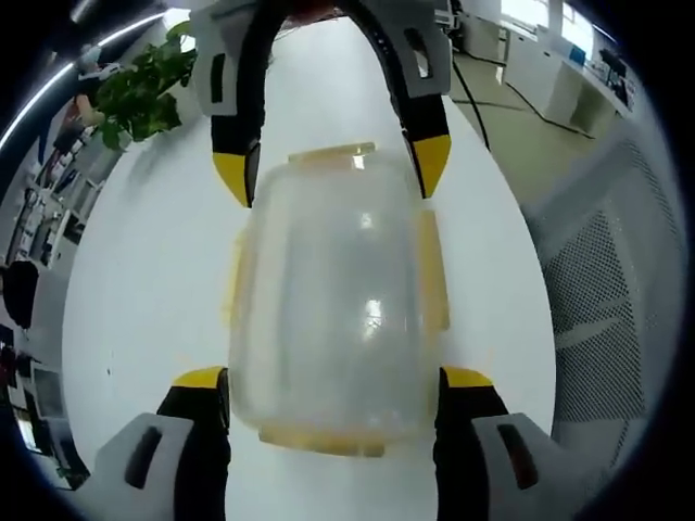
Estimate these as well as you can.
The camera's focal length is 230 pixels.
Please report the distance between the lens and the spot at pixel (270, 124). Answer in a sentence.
The distance between the lens and the spot at pixel (270, 124) is 30.2 cm.
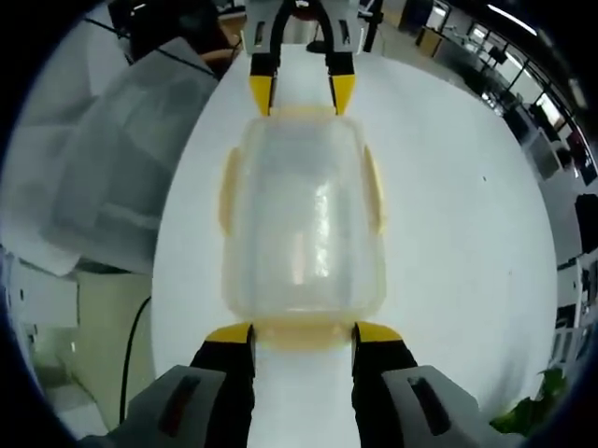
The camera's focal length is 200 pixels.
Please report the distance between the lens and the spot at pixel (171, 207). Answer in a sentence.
The distance between the lens and the spot at pixel (171, 207) is 23.0 cm.
